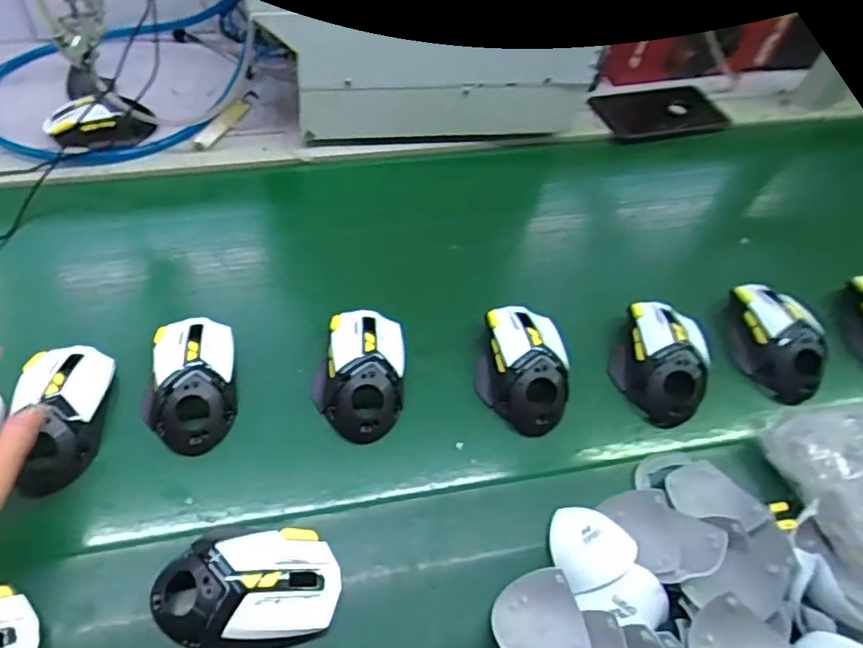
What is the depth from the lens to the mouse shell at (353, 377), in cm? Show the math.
Edge pixels: (359, 309), (359, 444)
Physical span parallel to the image plane ~ 11.3 cm
Apparent span = 444 - 309 = 135 px
Focal length ~ 590 px
Distance from the camera = focal length * physical span / apparent span = 590 * 11.3 / 135 = 49.4 cm
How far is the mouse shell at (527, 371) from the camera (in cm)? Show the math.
Edge pixels: (522, 306), (522, 435)
Physical span parallel to the image plane ~ 11.1 cm
Apparent span = 435 - 306 = 129 px
Distance from the camera = focal length * physical span / apparent span = 590 * 11.1 / 129 = 50.8 cm
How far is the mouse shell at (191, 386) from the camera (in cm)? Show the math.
Edge pixels: (203, 317), (187, 456)
Physical span parallel to the image plane ~ 11.4 cm
Apparent span = sqrt((203 - 187)**2 + (456 - 317)**2) = 140 px
Distance from the camera = focal length * physical span / apparent span = 590 * 11.4 / 140 = 48.0 cm
